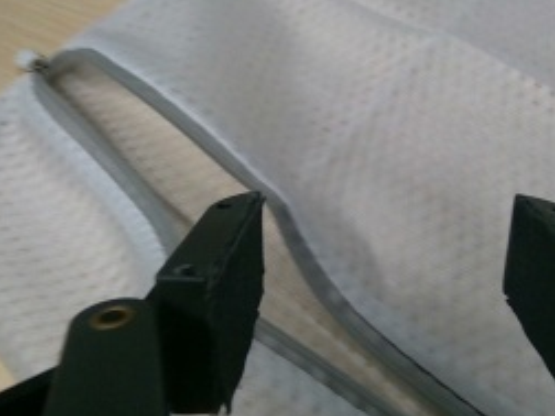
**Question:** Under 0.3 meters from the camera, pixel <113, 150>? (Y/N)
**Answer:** Y

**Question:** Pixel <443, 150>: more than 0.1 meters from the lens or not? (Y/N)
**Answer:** Y

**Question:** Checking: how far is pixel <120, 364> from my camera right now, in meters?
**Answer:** 0.059 meters

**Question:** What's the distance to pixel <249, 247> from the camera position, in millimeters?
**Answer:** 89 millimeters

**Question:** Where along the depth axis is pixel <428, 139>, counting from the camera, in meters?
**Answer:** 0.175 meters

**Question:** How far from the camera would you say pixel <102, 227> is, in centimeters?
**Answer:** 17.9 centimeters

